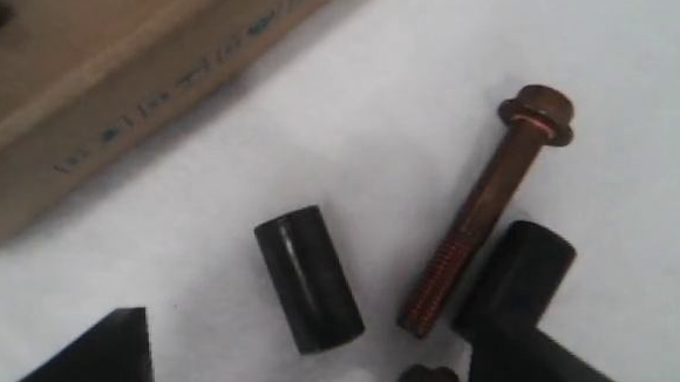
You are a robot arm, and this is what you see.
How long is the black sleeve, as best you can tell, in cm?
Approx. 3.1 cm
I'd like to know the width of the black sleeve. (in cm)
Approx. 1.6 cm
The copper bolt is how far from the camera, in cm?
Approx. 13.9 cm
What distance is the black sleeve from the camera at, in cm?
Approx. 12.7 cm
